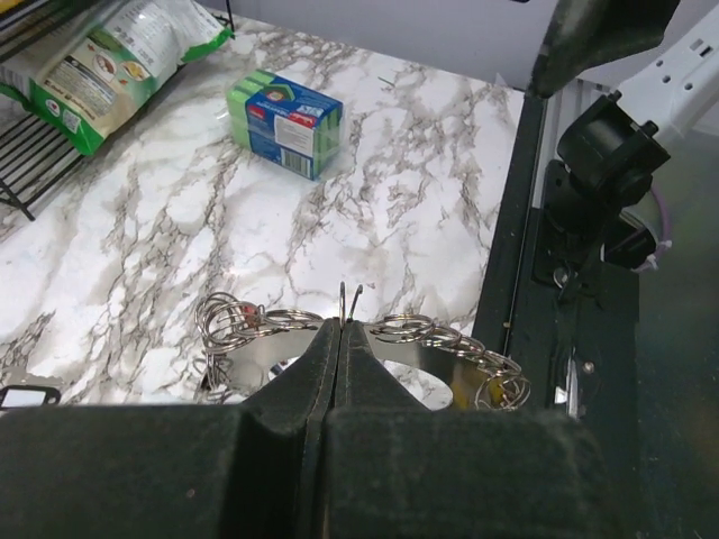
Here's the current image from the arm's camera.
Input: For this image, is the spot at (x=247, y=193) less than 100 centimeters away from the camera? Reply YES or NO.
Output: YES.
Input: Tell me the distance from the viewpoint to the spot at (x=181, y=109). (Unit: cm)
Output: 57.6
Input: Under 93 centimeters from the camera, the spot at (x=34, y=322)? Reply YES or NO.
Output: YES.
